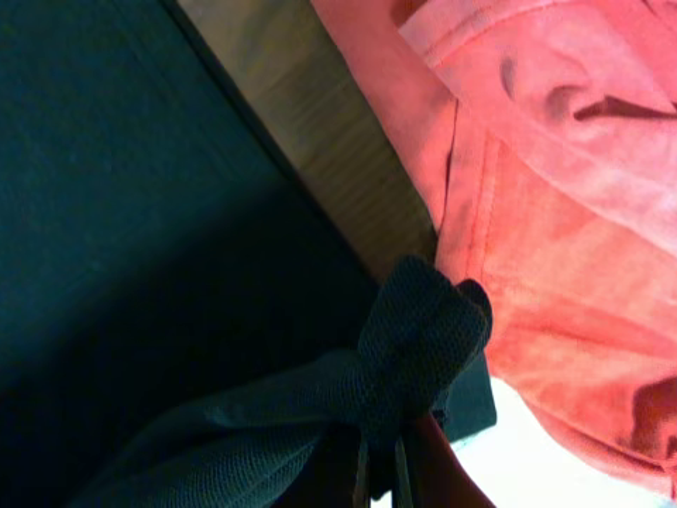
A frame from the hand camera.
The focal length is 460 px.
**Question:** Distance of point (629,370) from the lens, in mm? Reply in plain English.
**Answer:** Looks like 170mm.

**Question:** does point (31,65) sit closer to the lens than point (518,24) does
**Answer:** no

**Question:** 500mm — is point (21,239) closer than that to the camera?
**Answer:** yes

